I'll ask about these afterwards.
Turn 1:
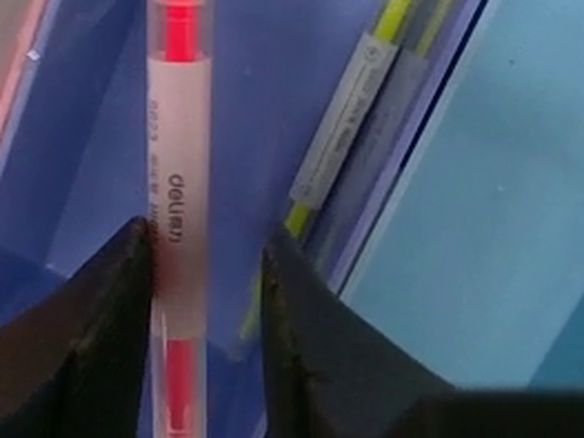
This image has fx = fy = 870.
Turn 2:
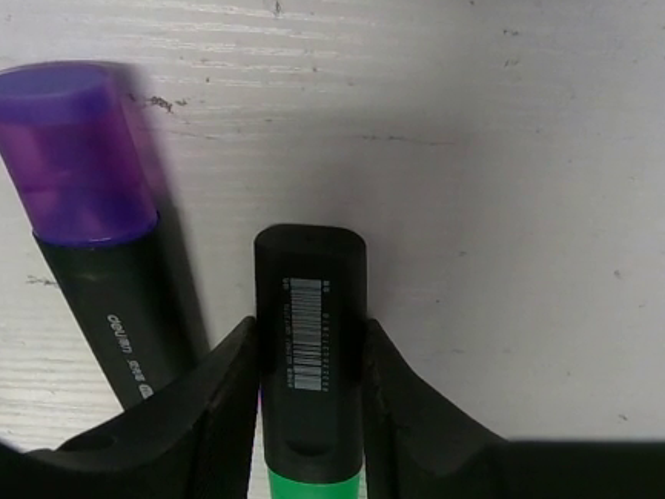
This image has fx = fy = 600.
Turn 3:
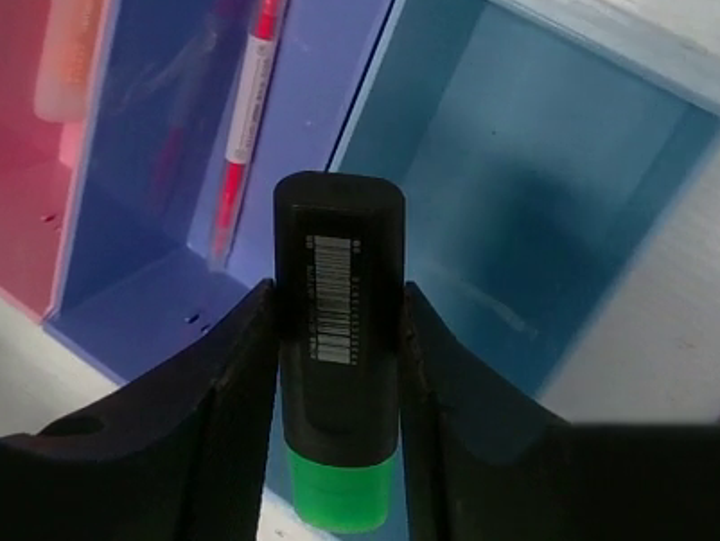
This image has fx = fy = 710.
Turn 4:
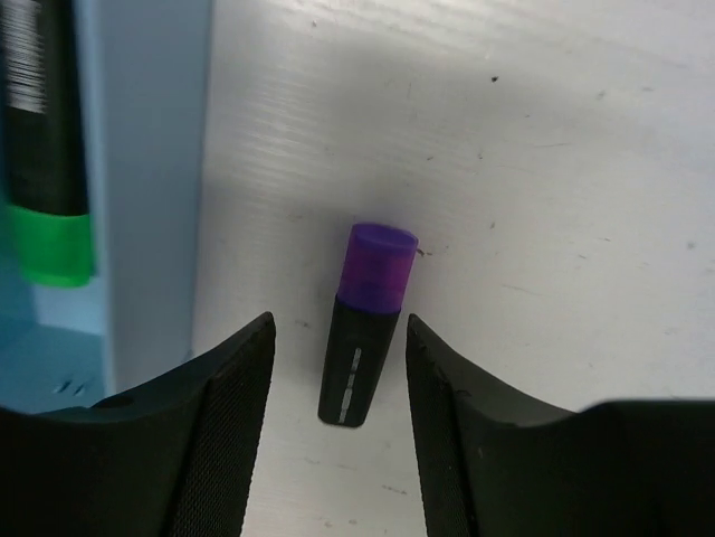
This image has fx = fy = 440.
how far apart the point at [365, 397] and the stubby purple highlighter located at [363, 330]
Approximately 41 mm.

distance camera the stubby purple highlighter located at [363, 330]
Approximately 182 mm.

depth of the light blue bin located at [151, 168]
Approximately 119 mm.

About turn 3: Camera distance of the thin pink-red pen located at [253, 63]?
Approximately 243 mm.

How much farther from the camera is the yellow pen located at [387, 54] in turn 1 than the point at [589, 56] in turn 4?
78 mm.

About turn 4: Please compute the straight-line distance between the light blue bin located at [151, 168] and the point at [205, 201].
Approximately 54 mm.

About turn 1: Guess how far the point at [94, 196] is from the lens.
Approximately 246 mm.

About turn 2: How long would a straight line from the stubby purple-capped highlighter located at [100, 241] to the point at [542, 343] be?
Approximately 103 mm.

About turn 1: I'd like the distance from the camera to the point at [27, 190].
Approximately 200 mm.

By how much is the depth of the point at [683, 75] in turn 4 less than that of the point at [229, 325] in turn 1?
112 mm.

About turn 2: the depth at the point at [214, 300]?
Approximately 147 mm.

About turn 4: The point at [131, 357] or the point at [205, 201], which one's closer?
The point at [131, 357].

